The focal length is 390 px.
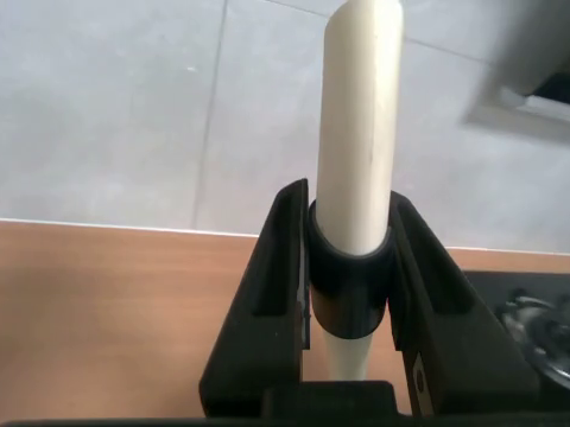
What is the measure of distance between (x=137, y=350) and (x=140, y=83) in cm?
36.2

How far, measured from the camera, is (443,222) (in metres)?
0.804

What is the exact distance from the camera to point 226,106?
0.595 metres

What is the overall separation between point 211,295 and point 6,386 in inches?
10.34

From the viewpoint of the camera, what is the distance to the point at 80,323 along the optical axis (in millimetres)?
517

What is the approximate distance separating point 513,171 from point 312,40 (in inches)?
18.75

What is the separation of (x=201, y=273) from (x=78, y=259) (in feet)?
0.585

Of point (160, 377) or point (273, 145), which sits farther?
point (273, 145)

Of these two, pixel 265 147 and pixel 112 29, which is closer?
pixel 112 29

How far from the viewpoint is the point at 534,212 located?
78.1 centimetres

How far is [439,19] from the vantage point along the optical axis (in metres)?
0.520

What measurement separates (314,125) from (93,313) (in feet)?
1.392

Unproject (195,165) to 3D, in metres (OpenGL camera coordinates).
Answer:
(-0.146, 0.080, -0.656)

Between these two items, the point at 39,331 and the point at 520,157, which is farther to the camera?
the point at 520,157

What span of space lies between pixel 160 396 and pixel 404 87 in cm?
54.6

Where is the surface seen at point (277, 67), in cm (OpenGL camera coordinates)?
(-0.9, 21.4, -56.4)

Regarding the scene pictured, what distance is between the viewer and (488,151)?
26.91 inches

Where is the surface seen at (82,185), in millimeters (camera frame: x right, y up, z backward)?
(-327, 46, -653)

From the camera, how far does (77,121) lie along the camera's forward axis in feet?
1.901

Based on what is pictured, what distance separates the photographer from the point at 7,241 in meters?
0.586

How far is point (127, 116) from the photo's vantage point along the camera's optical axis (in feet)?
1.920
